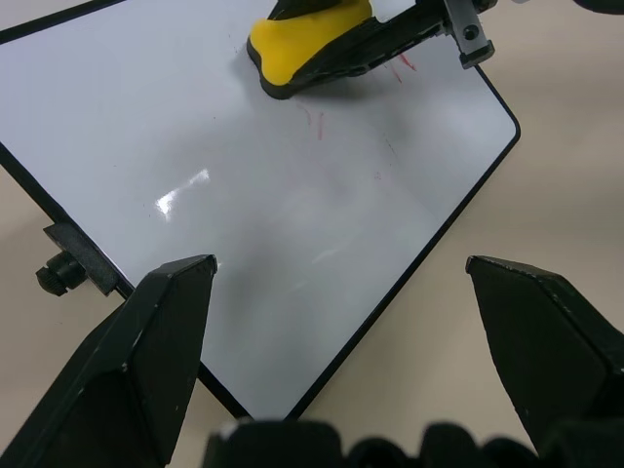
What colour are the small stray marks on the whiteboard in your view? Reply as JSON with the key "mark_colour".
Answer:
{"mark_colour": "red"}
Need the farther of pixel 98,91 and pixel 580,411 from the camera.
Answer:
Pixel 98,91
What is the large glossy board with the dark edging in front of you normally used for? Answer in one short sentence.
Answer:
It is normally used for writing or drawing on with dry-erase markers.
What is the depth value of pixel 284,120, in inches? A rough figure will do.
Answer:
7 in
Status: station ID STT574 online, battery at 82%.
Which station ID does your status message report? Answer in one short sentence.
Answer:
The station ID is STT574.
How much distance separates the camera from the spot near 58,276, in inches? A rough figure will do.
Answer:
5 in
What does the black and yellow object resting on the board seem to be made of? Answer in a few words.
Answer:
Probably plastic or rubber.
